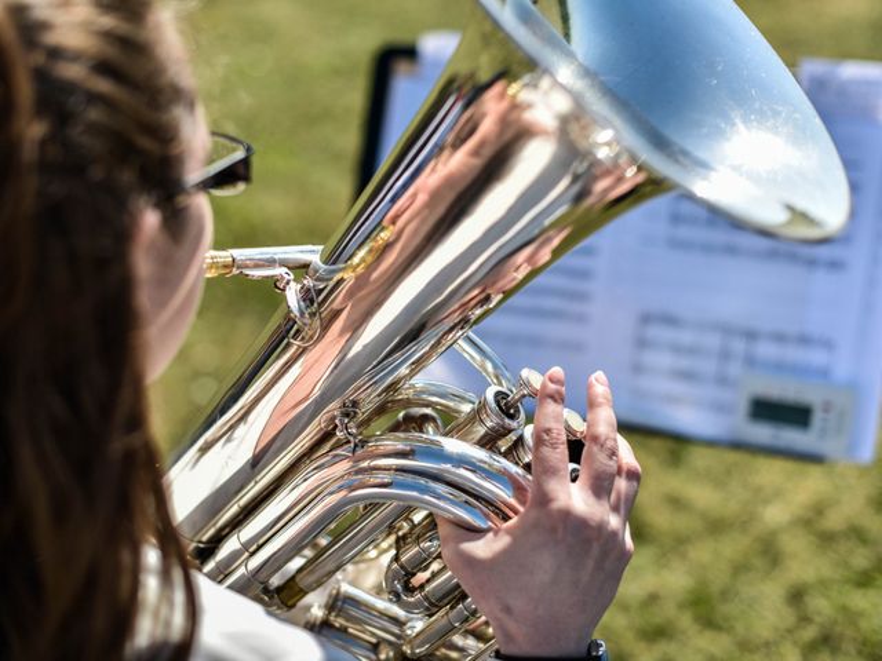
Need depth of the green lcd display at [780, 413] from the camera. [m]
1.335 metres
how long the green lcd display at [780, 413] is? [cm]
4.8 centimetres
